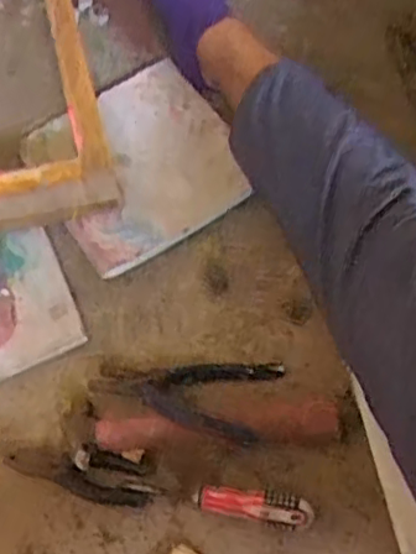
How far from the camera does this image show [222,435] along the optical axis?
27.83 inches

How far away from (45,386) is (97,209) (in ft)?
0.662

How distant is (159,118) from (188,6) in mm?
134

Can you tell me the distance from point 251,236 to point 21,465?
345mm

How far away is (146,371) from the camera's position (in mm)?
742

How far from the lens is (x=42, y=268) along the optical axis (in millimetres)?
790

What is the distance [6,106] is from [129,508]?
0.583 metres

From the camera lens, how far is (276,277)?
794 mm

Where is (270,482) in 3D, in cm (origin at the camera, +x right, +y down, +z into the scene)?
(5.9, 19.5, 68.4)

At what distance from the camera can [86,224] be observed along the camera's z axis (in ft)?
2.658

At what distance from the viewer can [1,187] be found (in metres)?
0.743

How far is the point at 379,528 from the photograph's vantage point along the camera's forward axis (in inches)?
25.97

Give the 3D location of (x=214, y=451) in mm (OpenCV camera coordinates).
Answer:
(7, 167, 690)

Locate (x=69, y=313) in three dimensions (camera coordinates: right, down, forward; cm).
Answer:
(-14.5, 3.8, 76.2)

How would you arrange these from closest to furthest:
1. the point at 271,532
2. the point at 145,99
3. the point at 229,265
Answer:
the point at 271,532
the point at 229,265
the point at 145,99

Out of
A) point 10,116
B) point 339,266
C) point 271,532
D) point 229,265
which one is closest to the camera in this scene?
point 271,532

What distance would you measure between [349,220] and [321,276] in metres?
0.094

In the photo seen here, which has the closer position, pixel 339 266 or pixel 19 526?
pixel 19 526

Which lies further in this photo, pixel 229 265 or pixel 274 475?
pixel 229 265

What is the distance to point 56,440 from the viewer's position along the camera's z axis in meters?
0.699

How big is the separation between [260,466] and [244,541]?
2.81 inches

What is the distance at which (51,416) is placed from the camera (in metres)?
0.709

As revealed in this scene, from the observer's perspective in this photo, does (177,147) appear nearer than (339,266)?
No
